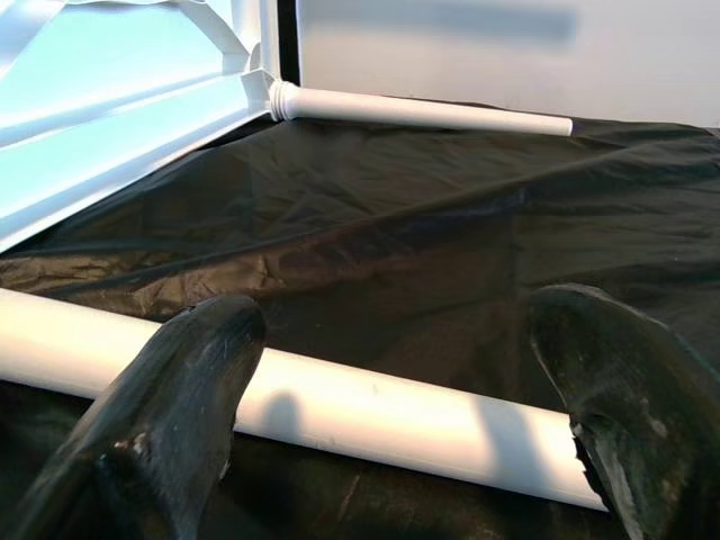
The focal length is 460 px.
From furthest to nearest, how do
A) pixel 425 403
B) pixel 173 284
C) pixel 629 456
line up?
1. pixel 173 284
2. pixel 425 403
3. pixel 629 456

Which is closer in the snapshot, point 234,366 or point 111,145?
point 234,366

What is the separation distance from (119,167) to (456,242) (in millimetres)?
251

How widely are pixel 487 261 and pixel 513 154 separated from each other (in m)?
0.262

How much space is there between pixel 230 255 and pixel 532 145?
0.391 m

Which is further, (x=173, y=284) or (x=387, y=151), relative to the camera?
(x=387, y=151)

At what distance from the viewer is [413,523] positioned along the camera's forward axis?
5.48 inches

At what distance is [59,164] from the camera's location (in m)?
0.286

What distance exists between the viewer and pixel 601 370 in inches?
2.93

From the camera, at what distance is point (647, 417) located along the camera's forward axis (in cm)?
6.4

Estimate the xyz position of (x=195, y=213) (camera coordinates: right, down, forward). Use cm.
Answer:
(-11.5, -3.3, 31.8)

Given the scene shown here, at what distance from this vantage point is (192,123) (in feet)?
1.385

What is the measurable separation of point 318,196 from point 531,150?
27.4 cm

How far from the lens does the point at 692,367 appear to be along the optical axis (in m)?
0.062

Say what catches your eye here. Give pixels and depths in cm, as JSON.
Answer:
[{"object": "leg", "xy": [371, 411], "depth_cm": 15.2}]

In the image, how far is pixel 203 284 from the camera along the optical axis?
0.247 metres

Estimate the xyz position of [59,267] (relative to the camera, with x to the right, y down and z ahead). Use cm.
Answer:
(-16.9, 0.4, 25.5)

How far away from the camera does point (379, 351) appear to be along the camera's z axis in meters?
0.201
